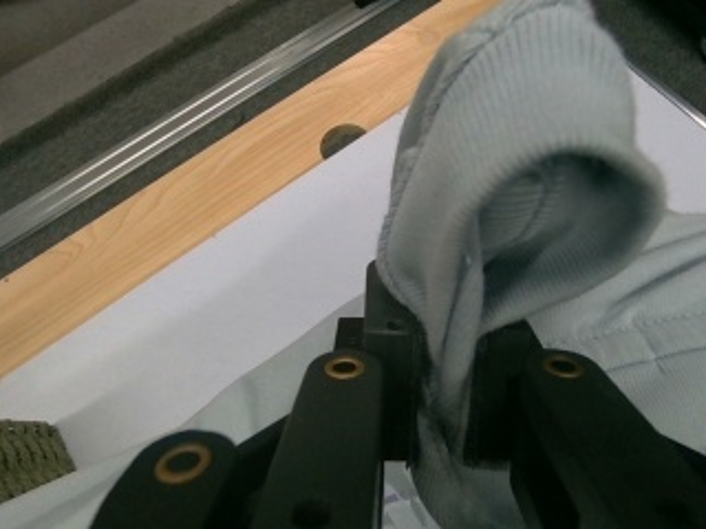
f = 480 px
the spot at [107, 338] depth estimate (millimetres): 391
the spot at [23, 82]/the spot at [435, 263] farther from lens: spot at [23, 82]
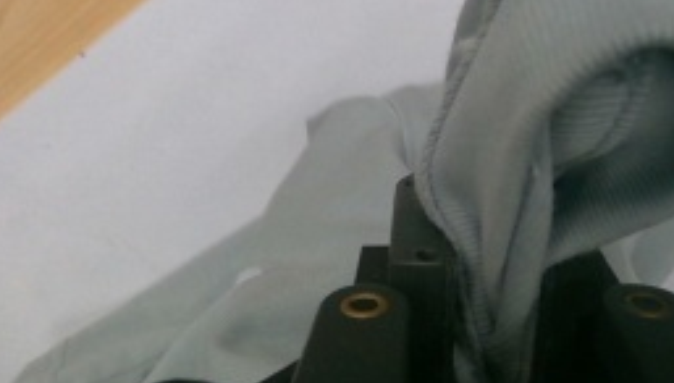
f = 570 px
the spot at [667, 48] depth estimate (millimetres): 59
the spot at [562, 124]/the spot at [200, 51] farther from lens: spot at [200, 51]
